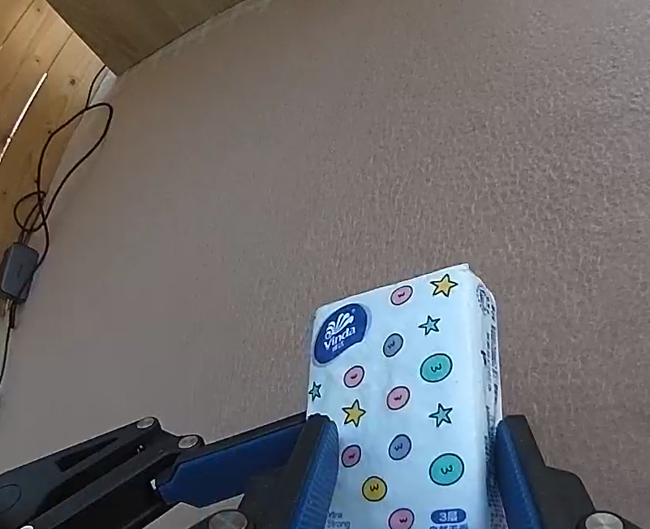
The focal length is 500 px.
The vector from the adapter @ (15, 265) to the tissue pack @ (412, 387) has a length of 58.1 cm.
Going straight from pixel (467, 419) to pixel (417, 504) covers 2.2 cm.
The distance from the camera to pixel (630, 163) is 17.0 cm.
As for the adapter @ (15, 265) and pixel (467, 419), the farther away is the adapter @ (15, 265).
Pixel (136, 323) and pixel (630, 163) are 32.0 cm apart.
